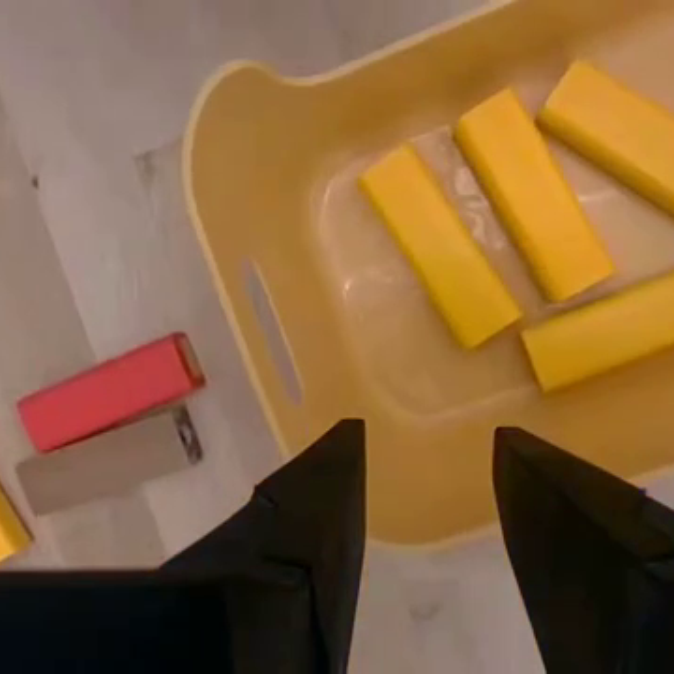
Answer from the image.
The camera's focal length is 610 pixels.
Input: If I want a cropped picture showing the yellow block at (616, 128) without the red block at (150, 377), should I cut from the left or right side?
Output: left
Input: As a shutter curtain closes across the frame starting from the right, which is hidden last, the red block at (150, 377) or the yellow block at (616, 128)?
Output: the red block
